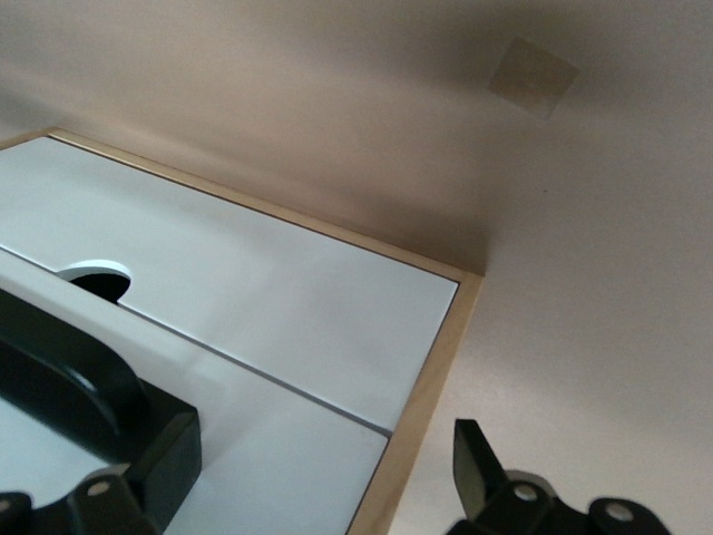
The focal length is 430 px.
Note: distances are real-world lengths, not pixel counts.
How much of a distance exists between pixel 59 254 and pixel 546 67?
0.25 meters

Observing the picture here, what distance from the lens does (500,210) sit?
0.705 feet

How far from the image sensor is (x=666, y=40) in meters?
0.15

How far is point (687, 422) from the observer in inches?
9.41

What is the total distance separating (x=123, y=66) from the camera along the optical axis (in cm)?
26.2

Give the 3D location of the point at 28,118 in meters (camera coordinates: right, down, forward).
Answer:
(-0.256, -0.116, 0.330)

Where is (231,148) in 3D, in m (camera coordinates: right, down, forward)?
(-0.079, -0.074, 0.264)

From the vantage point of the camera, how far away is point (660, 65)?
0.518 feet

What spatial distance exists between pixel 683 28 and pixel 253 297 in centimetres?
20.1

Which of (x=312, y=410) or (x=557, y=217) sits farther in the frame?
(x=557, y=217)

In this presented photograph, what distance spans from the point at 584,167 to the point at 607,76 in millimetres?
38

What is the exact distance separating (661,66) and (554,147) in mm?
46

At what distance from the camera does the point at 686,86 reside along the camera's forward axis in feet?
0.52

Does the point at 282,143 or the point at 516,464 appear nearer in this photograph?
the point at 282,143

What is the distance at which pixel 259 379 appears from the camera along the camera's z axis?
0.576 feet

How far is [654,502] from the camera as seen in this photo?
284mm

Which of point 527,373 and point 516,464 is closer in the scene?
point 527,373

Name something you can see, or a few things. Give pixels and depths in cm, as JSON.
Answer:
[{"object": "handle", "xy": [103, 283], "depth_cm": 21.8}]
